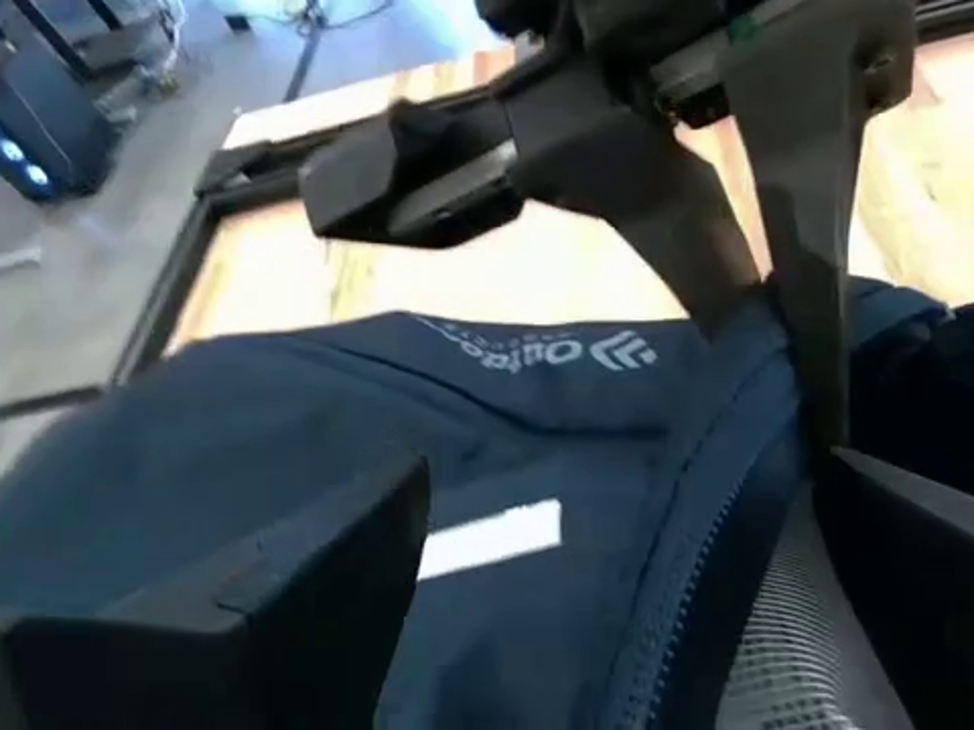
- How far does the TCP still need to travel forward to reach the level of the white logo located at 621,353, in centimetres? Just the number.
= 17.2
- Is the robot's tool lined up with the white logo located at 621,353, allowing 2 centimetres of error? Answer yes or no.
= No.
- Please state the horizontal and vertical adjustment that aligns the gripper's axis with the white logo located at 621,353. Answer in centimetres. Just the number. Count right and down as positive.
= 1.1, 3.4
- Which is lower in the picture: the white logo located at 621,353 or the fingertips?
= The fingertips.
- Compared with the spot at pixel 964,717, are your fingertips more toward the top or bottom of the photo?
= Top.
